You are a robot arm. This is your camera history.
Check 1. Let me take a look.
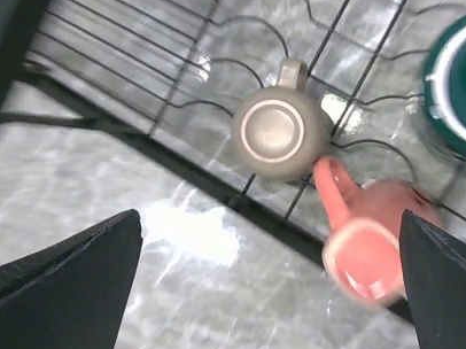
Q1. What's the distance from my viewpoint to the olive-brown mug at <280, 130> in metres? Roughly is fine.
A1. 0.28

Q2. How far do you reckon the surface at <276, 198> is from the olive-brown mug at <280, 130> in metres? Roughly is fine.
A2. 0.10

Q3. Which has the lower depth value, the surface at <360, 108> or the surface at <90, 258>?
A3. surface at <90, 258>

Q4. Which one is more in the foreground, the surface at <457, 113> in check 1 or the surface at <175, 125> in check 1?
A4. surface at <457, 113> in check 1

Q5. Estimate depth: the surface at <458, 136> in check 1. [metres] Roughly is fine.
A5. 0.22

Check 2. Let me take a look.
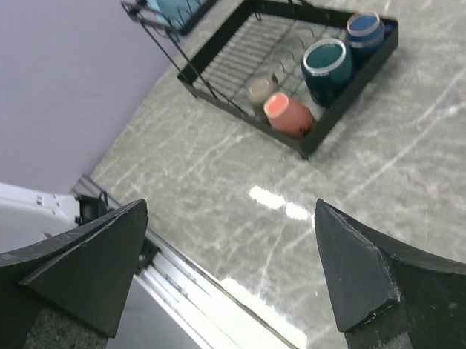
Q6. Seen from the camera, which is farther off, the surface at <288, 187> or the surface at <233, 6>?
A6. surface at <233, 6>

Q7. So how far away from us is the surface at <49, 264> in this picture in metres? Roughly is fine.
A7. 0.08

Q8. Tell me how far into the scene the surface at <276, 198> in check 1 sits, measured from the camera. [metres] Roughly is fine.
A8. 0.36

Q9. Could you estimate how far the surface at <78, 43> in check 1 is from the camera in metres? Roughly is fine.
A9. 0.41

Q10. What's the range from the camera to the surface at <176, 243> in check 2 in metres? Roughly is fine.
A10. 0.59

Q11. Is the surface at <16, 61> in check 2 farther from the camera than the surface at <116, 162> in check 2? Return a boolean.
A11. false

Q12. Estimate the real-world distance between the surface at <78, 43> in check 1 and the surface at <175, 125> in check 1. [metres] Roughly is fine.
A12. 0.12

